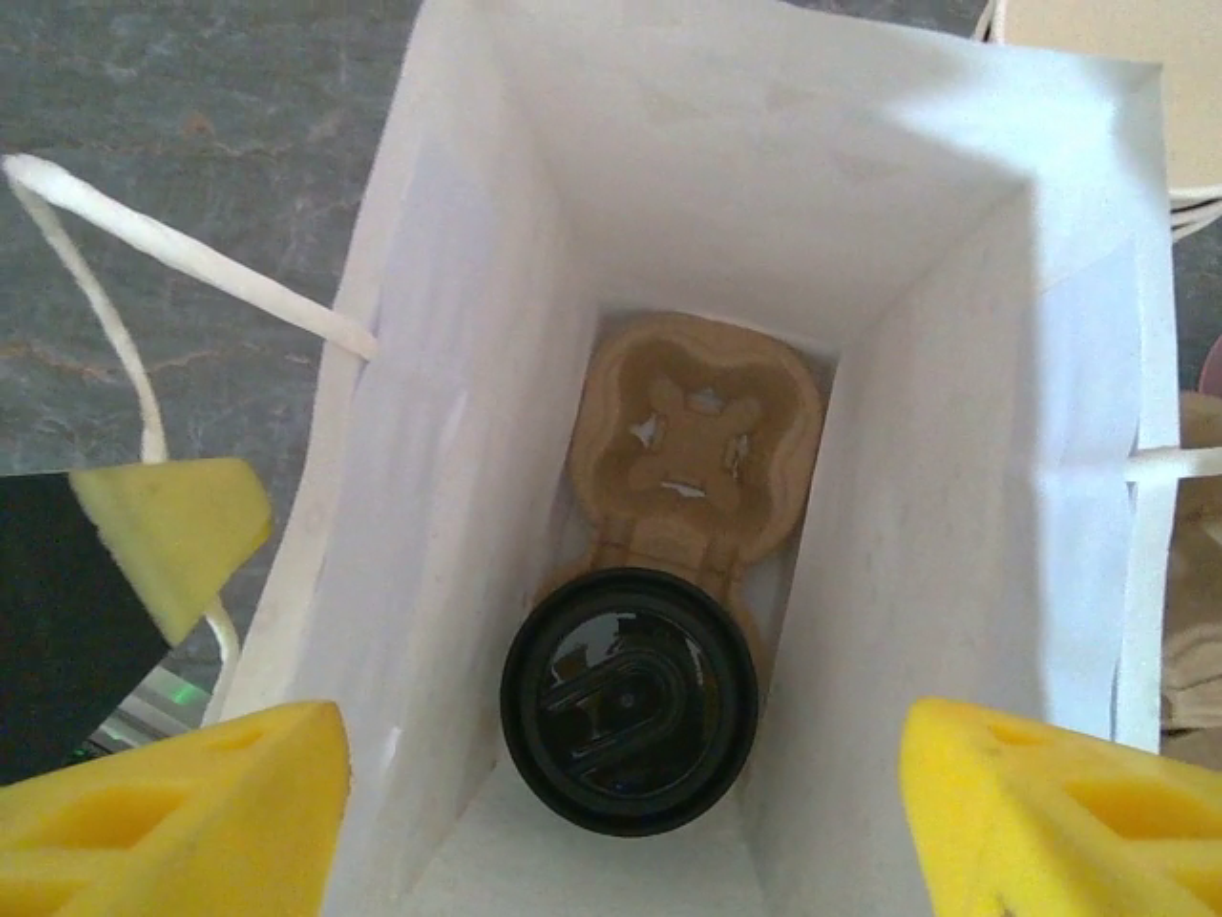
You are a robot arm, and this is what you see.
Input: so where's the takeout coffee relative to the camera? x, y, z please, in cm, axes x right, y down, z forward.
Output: [0.4, 8.6, 26.2]
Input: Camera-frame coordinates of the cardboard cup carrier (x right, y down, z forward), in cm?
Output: [3.9, -1.1, 36.7]
